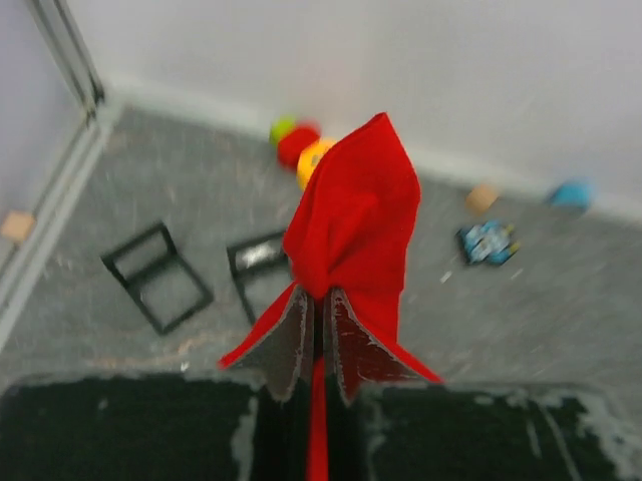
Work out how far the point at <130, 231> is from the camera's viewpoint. Its depth is about 0.516 meters.
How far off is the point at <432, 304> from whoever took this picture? About 0.526 meters from the camera.
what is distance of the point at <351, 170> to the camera It's 0.136 meters away.
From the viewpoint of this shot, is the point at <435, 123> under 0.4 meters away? No
